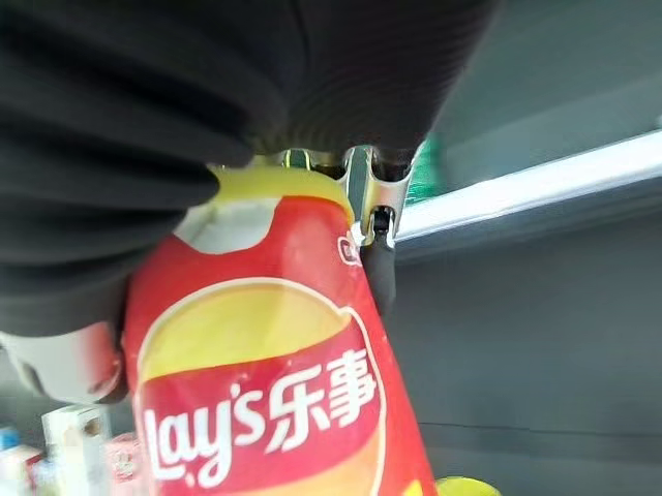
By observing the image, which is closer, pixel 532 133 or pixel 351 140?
pixel 351 140

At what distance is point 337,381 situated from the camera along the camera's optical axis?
7.3 centimetres

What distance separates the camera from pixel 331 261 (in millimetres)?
84

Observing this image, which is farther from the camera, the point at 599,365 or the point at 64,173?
the point at 599,365

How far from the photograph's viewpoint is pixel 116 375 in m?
0.080

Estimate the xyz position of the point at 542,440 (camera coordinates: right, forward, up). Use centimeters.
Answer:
(29.6, 42.7, -23.0)

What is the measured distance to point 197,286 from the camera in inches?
2.89

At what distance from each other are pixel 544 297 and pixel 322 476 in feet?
1.517

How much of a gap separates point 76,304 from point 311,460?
5.7cm

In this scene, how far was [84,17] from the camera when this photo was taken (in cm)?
3.8

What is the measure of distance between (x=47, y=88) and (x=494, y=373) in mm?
538

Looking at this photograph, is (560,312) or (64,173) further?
(560,312)

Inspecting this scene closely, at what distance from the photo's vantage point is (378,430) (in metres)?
0.075

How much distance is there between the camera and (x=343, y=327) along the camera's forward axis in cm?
7.7

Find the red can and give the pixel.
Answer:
[269,381]

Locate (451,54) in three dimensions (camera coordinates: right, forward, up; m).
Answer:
(0.024, 0.057, 0.037)

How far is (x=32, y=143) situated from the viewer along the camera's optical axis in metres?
0.044

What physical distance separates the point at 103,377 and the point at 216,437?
1.34 inches
